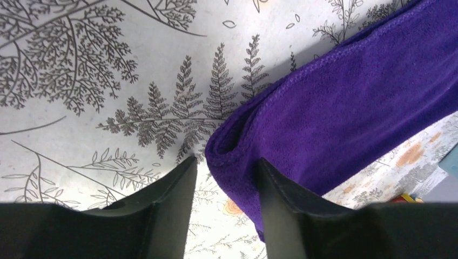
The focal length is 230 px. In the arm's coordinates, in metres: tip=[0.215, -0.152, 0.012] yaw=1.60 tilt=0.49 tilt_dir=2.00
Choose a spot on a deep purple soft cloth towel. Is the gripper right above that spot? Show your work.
Deep purple soft cloth towel: pixel (336, 114)
Going straight down, the gripper lands at: (226, 162)
Gap right in the image ≈ 0.090 m
Gap up in the image ≈ 0.010 m
Image right, in the arm's axes = (cos(yaw), sin(yaw)) = (cos(1.60), sin(1.60)) = (-0.029, 1.000)
Image up, in the arm's axes = (-sin(yaw), cos(yaw)) = (-1.000, -0.029)
Move = gap right × image right + gap up × image up = 0.090 × (-0.029, 1.000) + 0.010 × (-1.000, -0.029) = (-0.013, 0.090) m
New position = tip + move = (0.215, -0.152) + (-0.013, 0.090) = (0.202, -0.062) m
Distance to move = √((-0.013)² + 0.090²) = 0.091 m
Lined up (within 0.02 m)? 0.091 ≥ 0.02, so no
